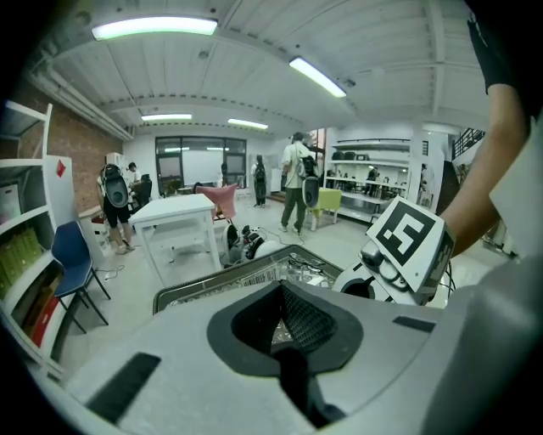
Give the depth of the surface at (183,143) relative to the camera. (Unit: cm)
roughly 347.5 cm
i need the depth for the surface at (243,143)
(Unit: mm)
roughly 4666 mm
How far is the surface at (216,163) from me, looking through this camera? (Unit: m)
roughly 4.380 m
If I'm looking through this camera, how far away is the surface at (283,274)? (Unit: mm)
roughly 457 mm
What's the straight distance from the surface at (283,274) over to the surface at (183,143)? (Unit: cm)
roughly 520.6 cm
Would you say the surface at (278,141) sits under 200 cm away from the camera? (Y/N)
N
